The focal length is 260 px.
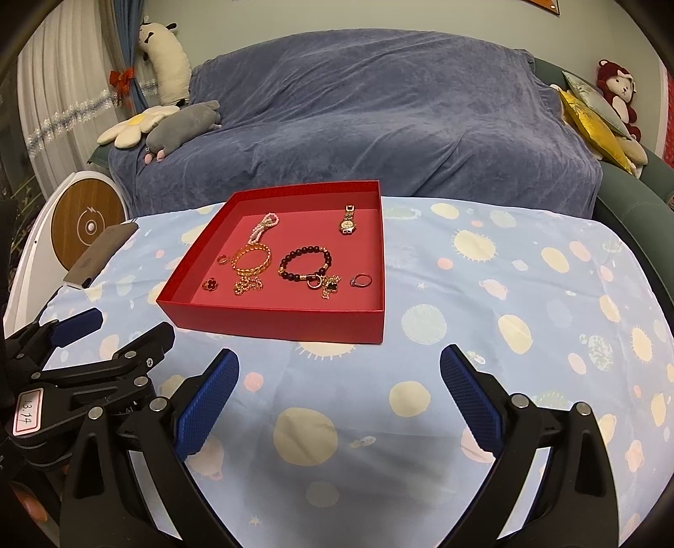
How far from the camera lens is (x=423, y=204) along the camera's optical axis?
404 millimetres

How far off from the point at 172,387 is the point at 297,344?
0.477 feet

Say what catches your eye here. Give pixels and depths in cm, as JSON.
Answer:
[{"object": "shallow red box", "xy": [278, 323], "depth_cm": 22.3}]

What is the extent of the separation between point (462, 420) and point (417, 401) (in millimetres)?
44

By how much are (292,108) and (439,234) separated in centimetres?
104.5

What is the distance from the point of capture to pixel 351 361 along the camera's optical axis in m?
0.225

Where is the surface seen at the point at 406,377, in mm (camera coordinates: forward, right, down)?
(208, 60, 90)

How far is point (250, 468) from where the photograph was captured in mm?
156

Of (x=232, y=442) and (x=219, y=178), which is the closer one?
(x=232, y=442)

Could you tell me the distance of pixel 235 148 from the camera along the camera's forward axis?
33.00 inches

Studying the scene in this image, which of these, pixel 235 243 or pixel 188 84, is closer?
pixel 235 243

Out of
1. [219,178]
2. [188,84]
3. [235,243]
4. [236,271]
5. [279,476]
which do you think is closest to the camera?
[279,476]

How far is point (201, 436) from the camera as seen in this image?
0.068 m

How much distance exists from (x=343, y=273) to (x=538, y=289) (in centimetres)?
25.0

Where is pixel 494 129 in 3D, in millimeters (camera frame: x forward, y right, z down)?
(736, 593, -546)

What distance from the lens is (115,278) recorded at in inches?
13.68

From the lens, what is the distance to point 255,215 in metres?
0.424

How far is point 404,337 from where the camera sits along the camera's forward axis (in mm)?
237
